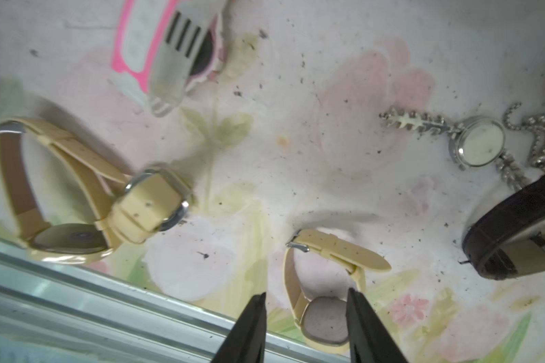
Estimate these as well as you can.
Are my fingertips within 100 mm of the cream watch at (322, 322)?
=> yep
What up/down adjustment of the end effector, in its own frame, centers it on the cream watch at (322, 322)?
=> 57 mm down
